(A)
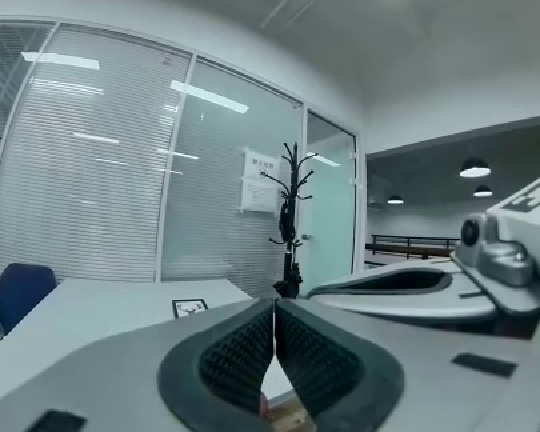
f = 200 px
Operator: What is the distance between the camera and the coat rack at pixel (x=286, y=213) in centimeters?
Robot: 136 centimetres
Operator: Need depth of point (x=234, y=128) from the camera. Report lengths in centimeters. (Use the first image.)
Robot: 139 centimetres
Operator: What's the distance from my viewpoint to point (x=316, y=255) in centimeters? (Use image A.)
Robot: 191 centimetres
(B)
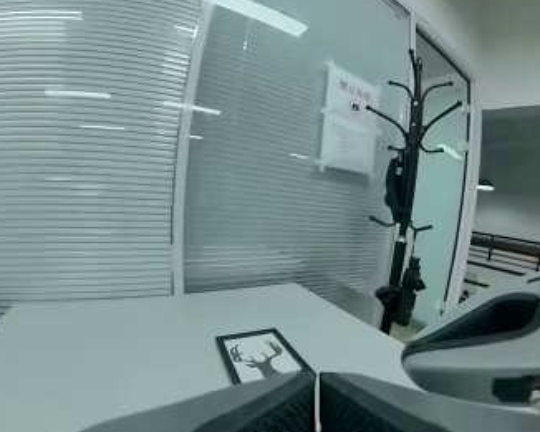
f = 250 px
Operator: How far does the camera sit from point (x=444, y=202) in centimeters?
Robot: 153 centimetres
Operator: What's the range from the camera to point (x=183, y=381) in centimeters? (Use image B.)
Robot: 39 centimetres
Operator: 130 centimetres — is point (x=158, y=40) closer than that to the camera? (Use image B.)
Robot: Yes
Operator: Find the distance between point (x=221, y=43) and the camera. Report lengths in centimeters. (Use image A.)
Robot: 130 centimetres
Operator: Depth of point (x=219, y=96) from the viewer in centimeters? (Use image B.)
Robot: 84 centimetres
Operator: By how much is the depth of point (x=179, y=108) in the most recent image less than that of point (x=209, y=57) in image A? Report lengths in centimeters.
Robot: 46 centimetres
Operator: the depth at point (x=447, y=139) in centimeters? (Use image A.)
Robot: 147 centimetres
